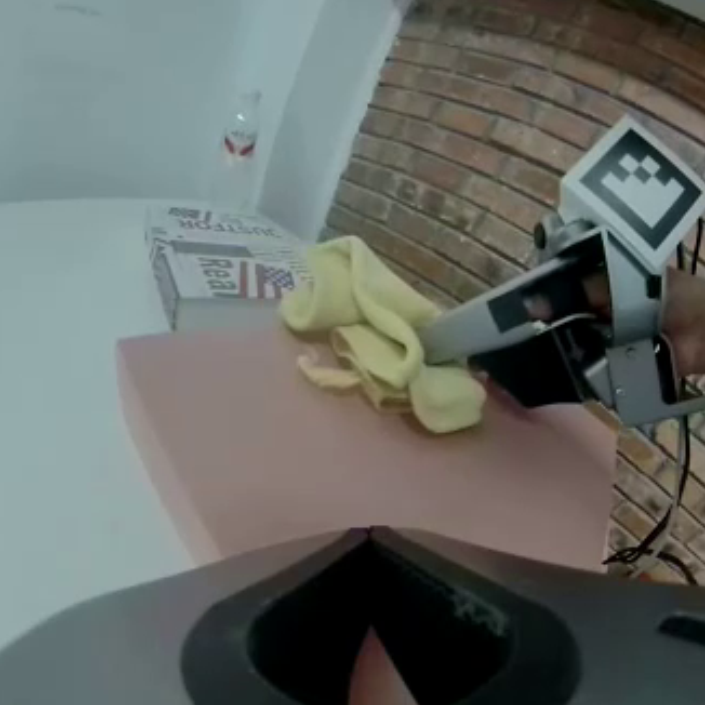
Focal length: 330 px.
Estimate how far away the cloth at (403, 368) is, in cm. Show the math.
Actual span ≈ 12.0 cm
Edge pixels: (309, 286), (468, 426)
Span in pixels = √((468 - 309)² + (426 - 286)²) = 212 px
Distance from the camera = focal length · actual span / span in pixels = 330 · 12.0 / 212 = 18.7 cm
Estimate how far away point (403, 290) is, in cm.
19.7
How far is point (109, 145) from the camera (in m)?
0.405
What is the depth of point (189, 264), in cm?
27.3
